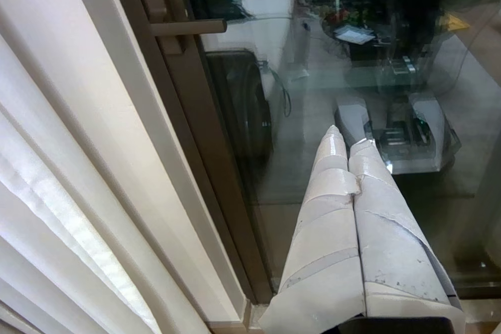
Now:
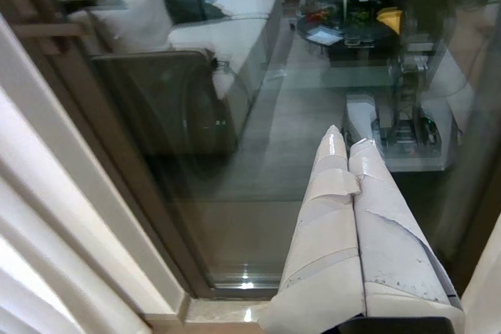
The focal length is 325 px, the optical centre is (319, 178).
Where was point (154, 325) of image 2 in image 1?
[217, 333]
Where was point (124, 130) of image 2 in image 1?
[221, 132]
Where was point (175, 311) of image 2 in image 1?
[240, 318]
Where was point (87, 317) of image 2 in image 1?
[168, 327]
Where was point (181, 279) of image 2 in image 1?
[245, 285]
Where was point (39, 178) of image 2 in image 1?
[145, 184]
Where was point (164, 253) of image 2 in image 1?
[234, 259]
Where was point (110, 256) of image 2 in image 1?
[194, 263]
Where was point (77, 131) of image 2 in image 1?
[176, 134]
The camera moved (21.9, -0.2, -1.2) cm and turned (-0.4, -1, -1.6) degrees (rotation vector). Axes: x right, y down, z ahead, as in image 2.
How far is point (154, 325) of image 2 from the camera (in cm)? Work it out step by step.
In image 1: (217, 333)
Lens distortion: small
Corrected for the turn = (217, 333) rotated by (0.4, 1, 1.6) degrees = (219, 327)
Parallax in x = 219 − 154 = 65 px
Pixels from centre = 219 − 319 = -100 px
Depth = (focal length × move right − pixels from centre × move ahead) ÷ parallax = (325 × 21.9 − (-100) × (-1.2)) ÷ 65 = (7117.5 − 120) ÷ 65 = 6997.5 ÷ 65 = 107.7 cm
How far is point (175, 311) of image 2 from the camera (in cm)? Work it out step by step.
In image 1: (240, 318)
Lens distortion: small
Corrected for the turn = (240, 318) rotated by (0.4, 1, 1.6) degrees = (242, 313)
Parallax in x = 242 − 175 = 67 px
Pixels from centre = 242 − 319 = -77 px
Depth = (focal length × move right − pixels from centre × move ahead) ÷ parallax = (325 × 21.9 − (-77) × (-1.2)) ÷ 67 = (7117.5 − 92.4) ÷ 67 = 7025.1 ÷ 67 = 104.9 cm
